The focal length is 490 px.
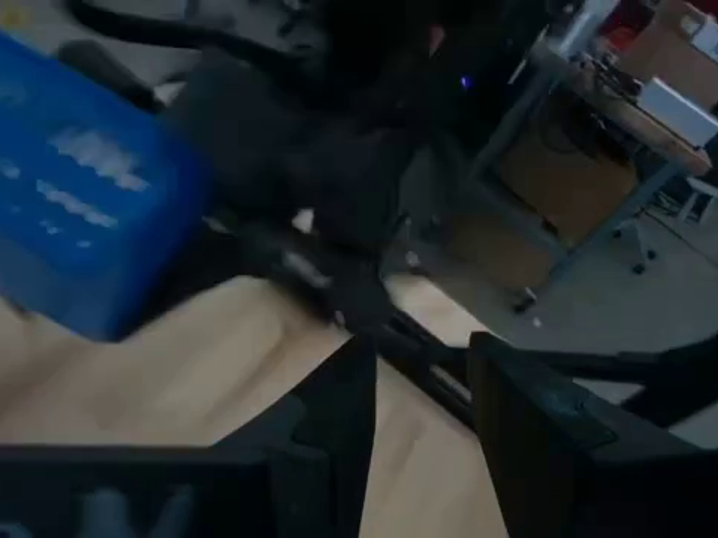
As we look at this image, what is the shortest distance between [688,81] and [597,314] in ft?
4.12

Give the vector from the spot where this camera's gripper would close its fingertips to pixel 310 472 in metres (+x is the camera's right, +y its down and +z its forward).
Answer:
(-0.021, 0.002, -0.057)

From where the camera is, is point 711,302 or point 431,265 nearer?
point 431,265

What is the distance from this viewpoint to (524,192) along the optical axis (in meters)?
2.12

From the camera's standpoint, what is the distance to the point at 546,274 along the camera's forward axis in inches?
86.76

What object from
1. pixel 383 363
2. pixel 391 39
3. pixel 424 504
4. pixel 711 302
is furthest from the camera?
pixel 711 302

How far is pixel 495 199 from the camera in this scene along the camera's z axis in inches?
83.37

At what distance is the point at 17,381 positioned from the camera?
41.0 cm

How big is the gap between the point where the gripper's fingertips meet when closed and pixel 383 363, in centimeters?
49.7

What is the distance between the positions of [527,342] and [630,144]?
3.235 ft

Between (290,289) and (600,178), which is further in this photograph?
(600,178)

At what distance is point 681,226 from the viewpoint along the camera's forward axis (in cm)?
440.0

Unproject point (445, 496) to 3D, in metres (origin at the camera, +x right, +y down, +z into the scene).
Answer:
(0.092, 0.244, 0.508)

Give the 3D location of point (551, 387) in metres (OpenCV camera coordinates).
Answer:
(0.031, 0.019, 0.076)

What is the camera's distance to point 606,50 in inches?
76.78

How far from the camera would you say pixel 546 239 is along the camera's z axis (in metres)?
2.09

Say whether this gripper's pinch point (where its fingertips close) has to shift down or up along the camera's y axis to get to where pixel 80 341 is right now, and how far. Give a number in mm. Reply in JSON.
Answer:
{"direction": "down", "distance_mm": 47}

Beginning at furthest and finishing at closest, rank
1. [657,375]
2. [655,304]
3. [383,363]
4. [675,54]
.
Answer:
[655,304] > [675,54] > [383,363] > [657,375]

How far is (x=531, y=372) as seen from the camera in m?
0.08

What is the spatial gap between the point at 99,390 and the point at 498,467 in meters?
0.43

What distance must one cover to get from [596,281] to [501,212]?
3.761ft

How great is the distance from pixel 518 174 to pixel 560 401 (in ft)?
7.16

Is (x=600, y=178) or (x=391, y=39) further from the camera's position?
(x=600, y=178)

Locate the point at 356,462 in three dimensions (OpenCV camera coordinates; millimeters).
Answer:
(0, 32, 78)

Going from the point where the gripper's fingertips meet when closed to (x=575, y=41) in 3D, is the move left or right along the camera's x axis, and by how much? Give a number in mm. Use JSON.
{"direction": "right", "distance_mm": 770}

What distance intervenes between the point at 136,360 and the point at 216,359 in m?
0.07

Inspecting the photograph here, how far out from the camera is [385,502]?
477 mm
